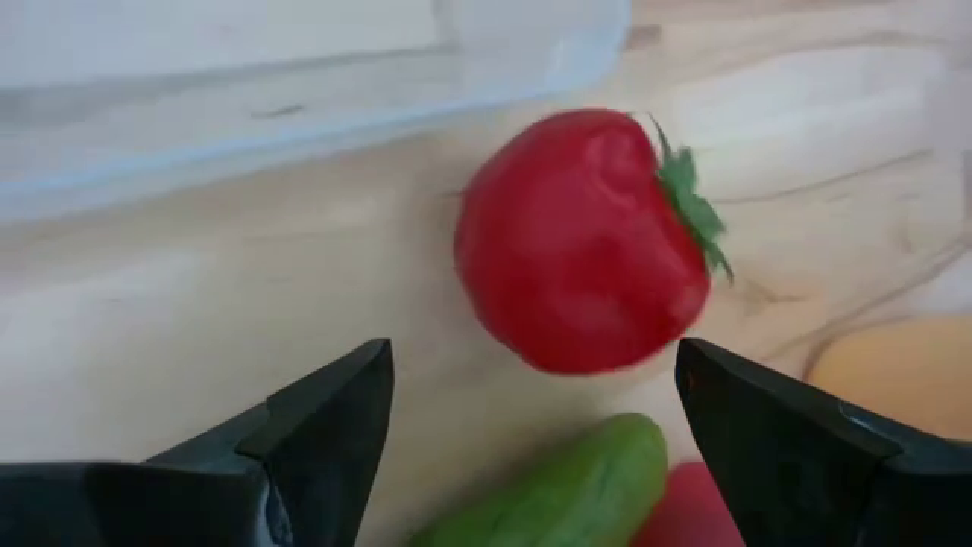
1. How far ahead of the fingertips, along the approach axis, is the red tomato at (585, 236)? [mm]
roughly 9 mm
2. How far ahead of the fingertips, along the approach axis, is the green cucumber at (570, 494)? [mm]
roughly 16 mm
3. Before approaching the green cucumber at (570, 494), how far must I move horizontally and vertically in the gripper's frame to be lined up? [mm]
right: 13 mm; down: 52 mm
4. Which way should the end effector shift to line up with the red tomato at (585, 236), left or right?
right
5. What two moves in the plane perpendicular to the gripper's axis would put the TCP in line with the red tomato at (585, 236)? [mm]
right: 11 mm; up: 27 mm
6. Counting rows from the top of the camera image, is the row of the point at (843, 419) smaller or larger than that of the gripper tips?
larger
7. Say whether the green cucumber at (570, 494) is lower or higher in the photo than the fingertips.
lower
